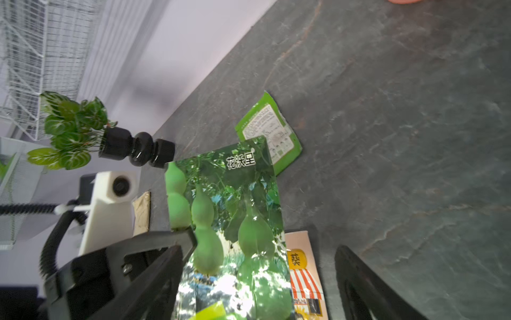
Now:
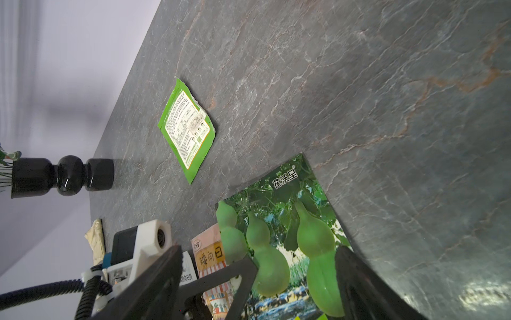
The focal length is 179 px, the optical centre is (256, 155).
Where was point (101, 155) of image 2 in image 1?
[162, 137]
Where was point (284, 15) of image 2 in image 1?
[402, 66]
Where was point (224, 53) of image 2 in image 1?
[323, 83]
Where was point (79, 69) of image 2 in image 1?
[172, 63]
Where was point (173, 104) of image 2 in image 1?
[256, 113]
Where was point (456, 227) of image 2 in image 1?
out of view
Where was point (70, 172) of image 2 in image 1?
[143, 147]
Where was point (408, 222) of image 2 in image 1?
out of view
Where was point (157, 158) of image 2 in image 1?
hidden
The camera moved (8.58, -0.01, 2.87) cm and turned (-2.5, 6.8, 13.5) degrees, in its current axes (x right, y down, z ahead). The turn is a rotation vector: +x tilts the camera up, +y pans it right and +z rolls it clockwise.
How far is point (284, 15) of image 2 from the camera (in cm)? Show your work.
In image 1: (402, 66)
Lens distortion: small, but non-square pixels can throw off triangulation
Estimated depth ≈ 19.0 cm
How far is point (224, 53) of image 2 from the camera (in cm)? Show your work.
In image 1: (323, 83)
Lens distortion: small, but non-square pixels can throw off triangulation
Estimated depth ≈ 24.6 cm
